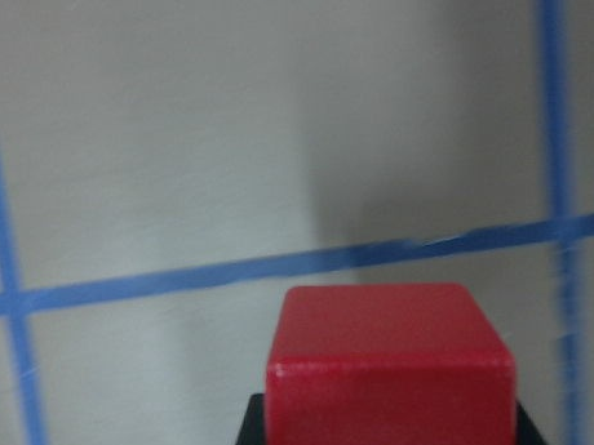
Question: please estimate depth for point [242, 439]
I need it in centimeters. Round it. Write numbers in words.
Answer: thirteen centimetres

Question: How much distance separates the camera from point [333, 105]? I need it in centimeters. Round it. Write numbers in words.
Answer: twenty-four centimetres

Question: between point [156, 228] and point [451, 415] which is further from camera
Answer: point [156, 228]

